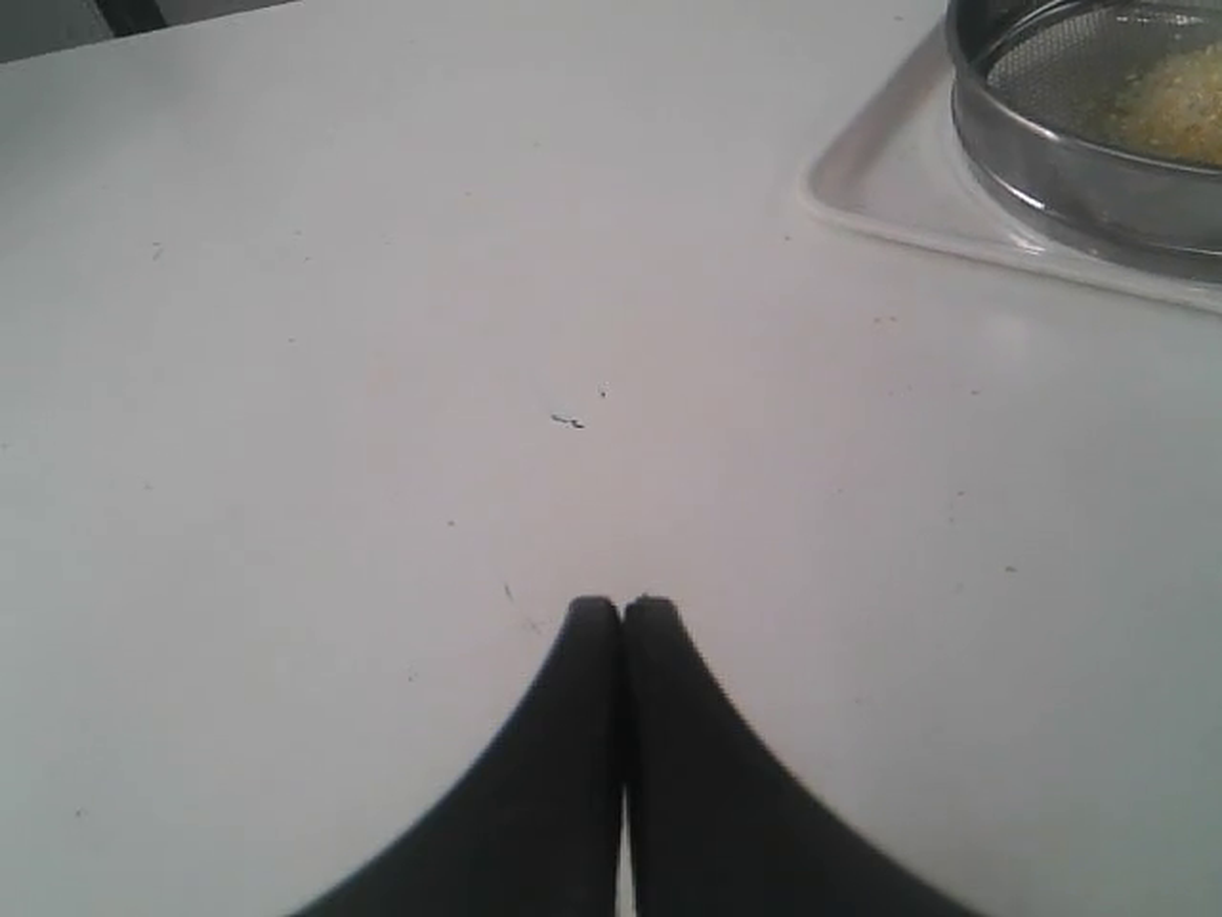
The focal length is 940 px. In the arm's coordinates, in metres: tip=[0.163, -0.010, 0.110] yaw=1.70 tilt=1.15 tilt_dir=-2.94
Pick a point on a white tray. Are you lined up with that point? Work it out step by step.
White tray: at (892, 180)
Going straight down, the gripper lands: below the picture
Error right in the picture ≈ 0.097 m
Error up in the picture ≈ 0.276 m
Picture right, in the arm's axes = (cos(yaw), sin(yaw)) = (cos(1.70), sin(1.70)) = (-0.129, 0.992)
Picture up, in the arm's axes = (-sin(yaw), cos(yaw)) = (-0.992, -0.129)
Move = error right * picture right + error up * picture up = 0.097 * (-0.129, 0.992) + 0.276 * (-0.992, -0.129) = (-0.286, 0.061) m
Goal = tip + move = (0.163, -0.010) + (-0.286, 0.061) = (-0.123, 0.051) m
Distance to move = sqrt((-0.286)^2 + 0.061^2) = 0.292 m
Lined up (within 0.02 m)? 0.292 >= 0.02, so no
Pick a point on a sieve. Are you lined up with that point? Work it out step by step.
Sieve: at (1051, 71)
Going straight down, the gripper lands: below the picture
Error right in the picture ≈ 0.171 m
Error up in the picture ≈ 0.323 m
Picture right, in the arm's axes = (cos(yaw), sin(yaw)) = (cos(1.70), sin(1.70)) = (-0.129, 0.992)
Picture up, in the arm's axes = (-sin(yaw), cos(yaw)) = (-0.992, -0.129)
Move = error right * picture right + error up * picture up = 0.171 * (-0.129, 0.992) + 0.323 * (-0.992, -0.129) = (-0.342, 0.128) m
Goal = tip + move = (0.163, -0.010) + (-0.342, 0.128) = (-0.179, 0.118) m
Distance to move = sqrt((-0.342)^2 + 0.128^2) = 0.365 m
Lined up (within 0.02 m)? 0.365 >= 0.02, so no
